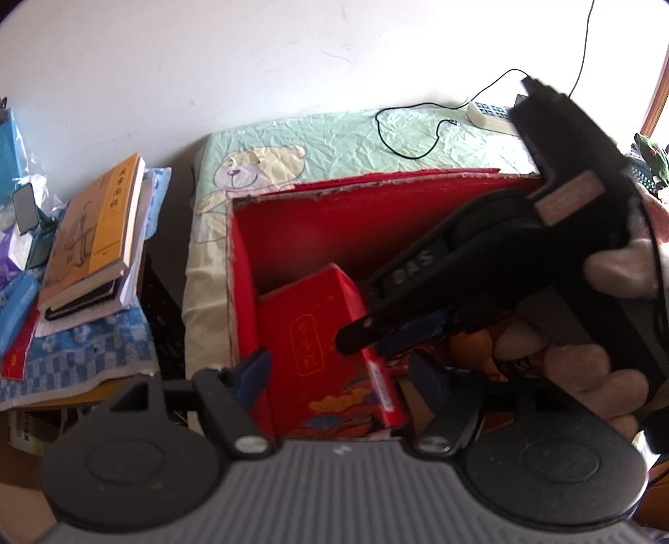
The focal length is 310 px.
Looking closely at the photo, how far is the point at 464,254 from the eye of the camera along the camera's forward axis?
110 mm

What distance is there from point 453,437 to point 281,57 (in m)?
0.621

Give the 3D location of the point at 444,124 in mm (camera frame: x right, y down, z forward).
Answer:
(213, -326, 582)

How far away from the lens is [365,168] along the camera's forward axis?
1.527 feet

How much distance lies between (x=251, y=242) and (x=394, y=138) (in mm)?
403

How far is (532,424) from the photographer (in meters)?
0.060

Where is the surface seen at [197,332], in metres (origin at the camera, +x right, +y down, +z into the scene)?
(-0.154, 0.057, 0.297)

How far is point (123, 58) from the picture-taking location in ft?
1.127

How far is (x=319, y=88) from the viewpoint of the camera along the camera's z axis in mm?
542

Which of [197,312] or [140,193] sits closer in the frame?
[197,312]

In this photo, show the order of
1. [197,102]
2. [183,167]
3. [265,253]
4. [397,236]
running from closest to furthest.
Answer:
[265,253] → [397,236] → [197,102] → [183,167]

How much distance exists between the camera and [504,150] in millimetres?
540

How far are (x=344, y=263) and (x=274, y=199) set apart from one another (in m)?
0.109

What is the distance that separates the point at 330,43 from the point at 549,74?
63.5cm

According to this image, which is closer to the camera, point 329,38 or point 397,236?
point 397,236

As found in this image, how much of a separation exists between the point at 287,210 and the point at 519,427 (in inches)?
8.15

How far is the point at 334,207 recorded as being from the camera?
24.0cm

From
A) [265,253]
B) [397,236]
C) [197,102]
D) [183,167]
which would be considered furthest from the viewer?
[183,167]

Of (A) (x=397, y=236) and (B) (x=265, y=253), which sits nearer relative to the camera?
(B) (x=265, y=253)

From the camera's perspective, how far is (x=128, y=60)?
35.2 cm

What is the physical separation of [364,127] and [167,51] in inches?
16.22

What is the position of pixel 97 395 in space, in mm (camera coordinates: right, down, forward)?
(-280, 133, 250)

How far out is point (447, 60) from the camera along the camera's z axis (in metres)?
0.542
